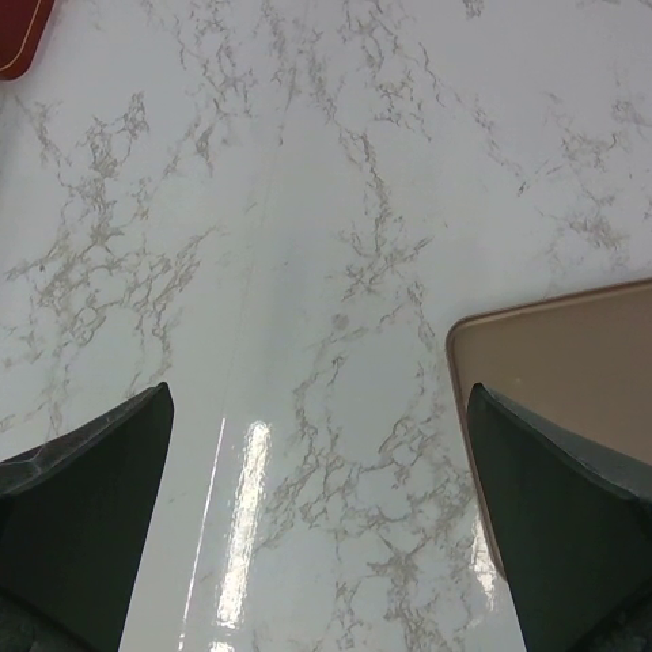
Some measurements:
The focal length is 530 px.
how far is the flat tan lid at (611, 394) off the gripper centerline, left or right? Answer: right by 19.9 centimeters
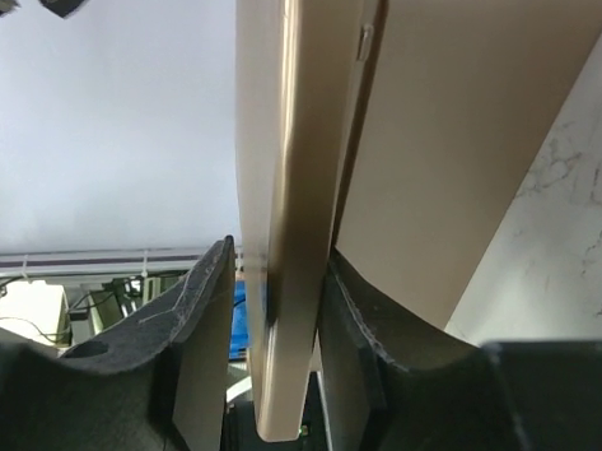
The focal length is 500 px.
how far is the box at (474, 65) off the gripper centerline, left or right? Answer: right by 4.7 centimeters
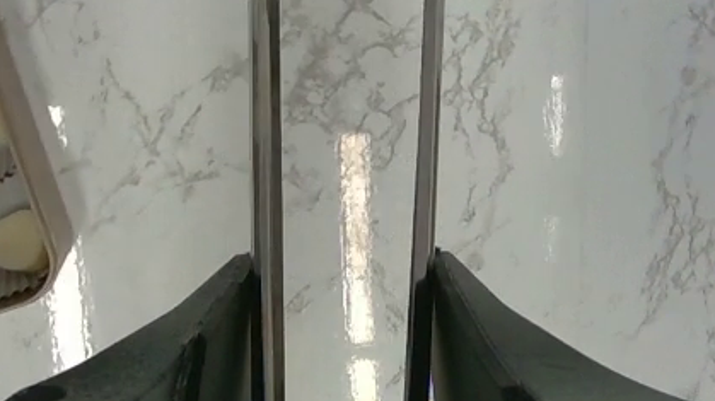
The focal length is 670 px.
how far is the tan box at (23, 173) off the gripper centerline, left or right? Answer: left by 14.1 centimeters
